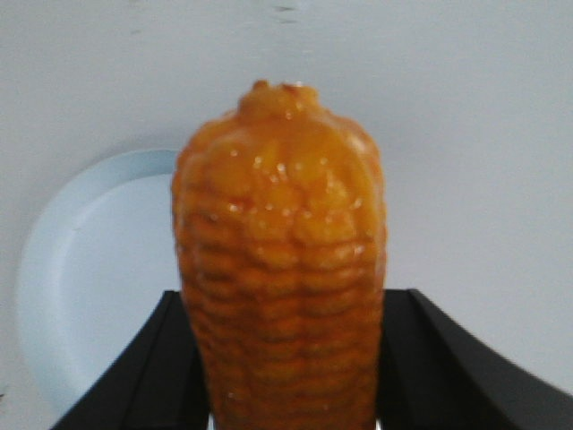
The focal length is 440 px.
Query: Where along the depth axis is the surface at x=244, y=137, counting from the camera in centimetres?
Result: 8.5
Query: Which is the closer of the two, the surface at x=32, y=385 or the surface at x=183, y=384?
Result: surface at x=183, y=384
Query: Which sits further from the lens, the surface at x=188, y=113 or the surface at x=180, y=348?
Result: surface at x=188, y=113
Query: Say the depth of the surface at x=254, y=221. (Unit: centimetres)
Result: 7.9
